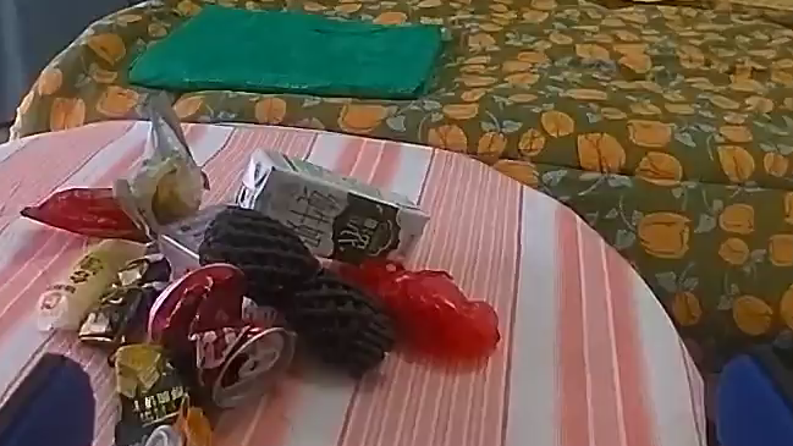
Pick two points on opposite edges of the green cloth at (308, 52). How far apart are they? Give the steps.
Real span: about 36.5 cm
Endpoints: (141, 48), (442, 56)
Apparent span = sqrt((442 - 141)^2 + (56 - 48)^2) = 301 px
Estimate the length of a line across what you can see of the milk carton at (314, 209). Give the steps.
Real span: about 11.9 cm
Endpoints: (244, 182), (412, 246)
Apparent span = sqrt((412 - 244)^2 + (246 - 182)^2) = 180 px
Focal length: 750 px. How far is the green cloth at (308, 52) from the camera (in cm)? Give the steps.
Depth = focal length * real span / apparent span = 750 * 36.5 / 301 = 90.9 cm
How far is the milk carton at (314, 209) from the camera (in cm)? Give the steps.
Depth = focal length * real span / apparent span = 750 * 11.9 / 180 = 49.6 cm
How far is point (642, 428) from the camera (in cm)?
37.1
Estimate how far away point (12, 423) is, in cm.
8.7
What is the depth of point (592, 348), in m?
0.44
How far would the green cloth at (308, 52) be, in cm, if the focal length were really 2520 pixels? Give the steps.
Depth = focal length * real span / apparent span = 2520 * 36.5 / 301 = 305.6 cm
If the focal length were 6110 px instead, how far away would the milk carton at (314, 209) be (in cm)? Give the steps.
Depth = focal length * real span / apparent span = 6110 * 11.9 / 180 = 403.9 cm
